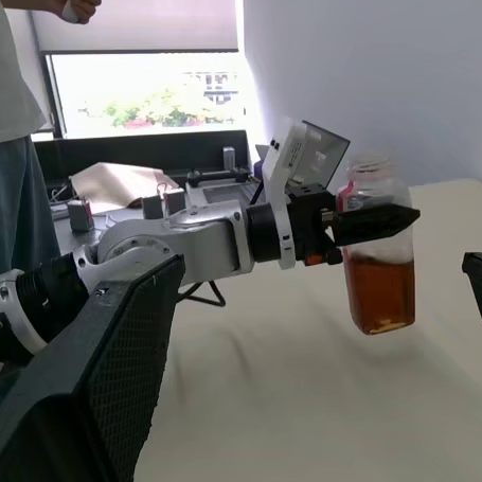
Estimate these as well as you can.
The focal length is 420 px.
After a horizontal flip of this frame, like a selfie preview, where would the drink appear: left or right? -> left
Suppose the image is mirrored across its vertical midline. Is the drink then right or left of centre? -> left
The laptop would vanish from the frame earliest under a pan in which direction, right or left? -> left
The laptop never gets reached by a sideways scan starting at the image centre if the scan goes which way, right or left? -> left
